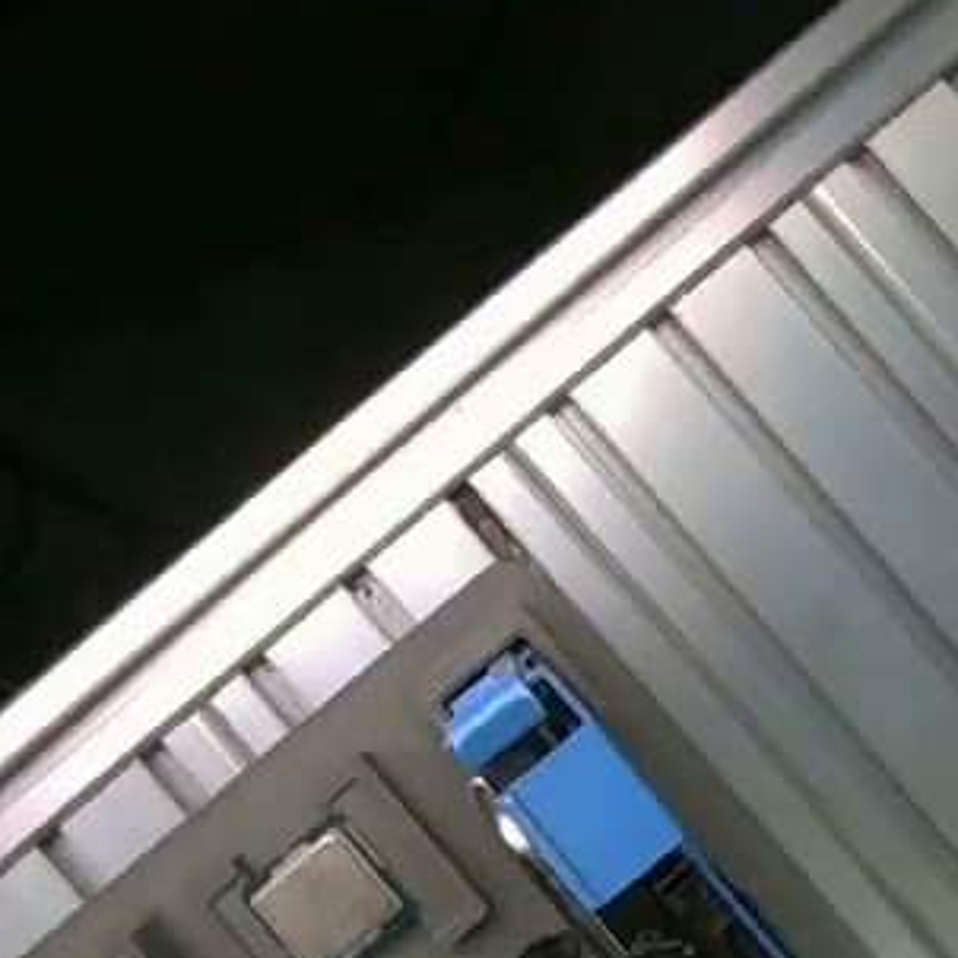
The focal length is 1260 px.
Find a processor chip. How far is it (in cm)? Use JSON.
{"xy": [325, 902], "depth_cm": 34.8}
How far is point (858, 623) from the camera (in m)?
0.373
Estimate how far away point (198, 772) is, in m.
0.367
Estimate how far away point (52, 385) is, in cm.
118.7
